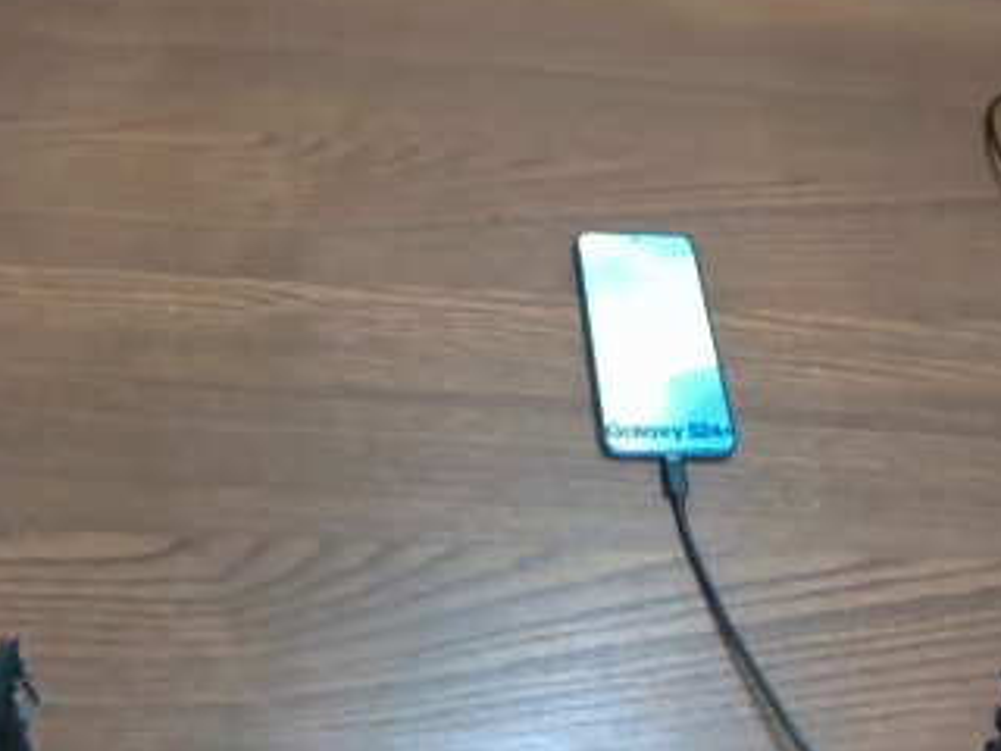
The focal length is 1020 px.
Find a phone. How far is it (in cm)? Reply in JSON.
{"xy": [655, 358], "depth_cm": 58.0}
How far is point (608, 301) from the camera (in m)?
0.60
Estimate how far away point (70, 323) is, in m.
0.55
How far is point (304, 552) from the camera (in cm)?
49.1
